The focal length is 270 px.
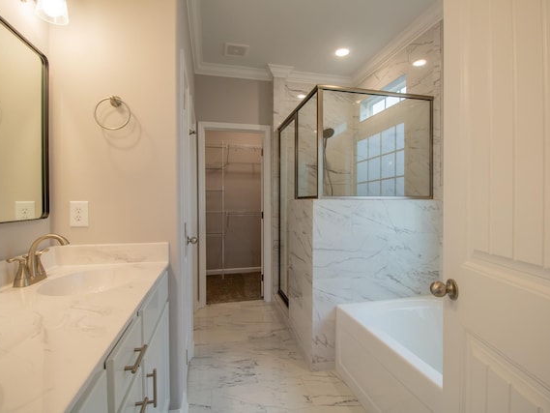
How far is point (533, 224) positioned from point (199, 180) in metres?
2.81

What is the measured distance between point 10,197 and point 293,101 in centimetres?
270

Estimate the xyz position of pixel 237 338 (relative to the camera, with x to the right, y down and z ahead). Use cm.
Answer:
(-33, 117, 241)

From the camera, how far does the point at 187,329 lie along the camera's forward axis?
1911 millimetres

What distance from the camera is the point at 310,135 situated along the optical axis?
2.32 m

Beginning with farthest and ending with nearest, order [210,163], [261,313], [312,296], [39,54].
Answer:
[210,163] → [261,313] → [312,296] → [39,54]

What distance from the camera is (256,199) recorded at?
451 centimetres

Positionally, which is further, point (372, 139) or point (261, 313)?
point (261, 313)

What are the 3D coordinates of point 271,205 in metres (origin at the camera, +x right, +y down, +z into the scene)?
(-0.04, -0.01, 3.17)

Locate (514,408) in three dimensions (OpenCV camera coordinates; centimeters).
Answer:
(55, 47, 61)

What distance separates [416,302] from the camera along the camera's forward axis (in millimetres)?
1996

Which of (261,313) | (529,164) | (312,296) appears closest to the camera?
(529,164)

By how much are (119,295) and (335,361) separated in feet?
5.47

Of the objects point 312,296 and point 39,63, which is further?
point 312,296

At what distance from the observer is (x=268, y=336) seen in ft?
8.02

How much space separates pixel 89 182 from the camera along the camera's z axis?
4.49ft

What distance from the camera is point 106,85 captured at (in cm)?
138

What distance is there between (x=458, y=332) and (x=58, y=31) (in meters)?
2.10

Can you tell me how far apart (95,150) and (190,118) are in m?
1.12

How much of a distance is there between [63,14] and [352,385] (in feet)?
8.14

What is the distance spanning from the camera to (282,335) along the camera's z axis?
247 centimetres

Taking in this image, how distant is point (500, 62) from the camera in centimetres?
66
